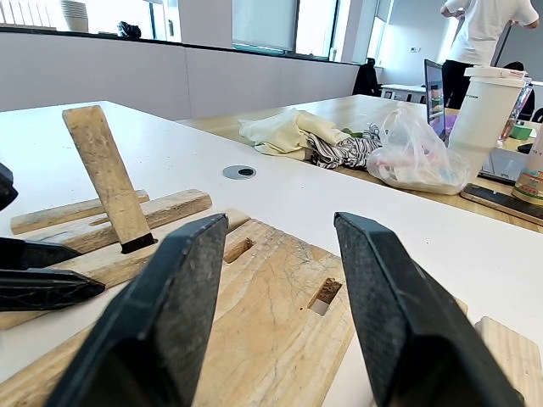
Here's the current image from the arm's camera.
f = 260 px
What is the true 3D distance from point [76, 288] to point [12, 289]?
0.037 meters
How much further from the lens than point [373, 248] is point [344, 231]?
0.024 meters
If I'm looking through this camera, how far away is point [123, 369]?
0.053 meters
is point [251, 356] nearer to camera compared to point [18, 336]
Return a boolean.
true
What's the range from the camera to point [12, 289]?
0.161 meters
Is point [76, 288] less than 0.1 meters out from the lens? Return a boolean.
false
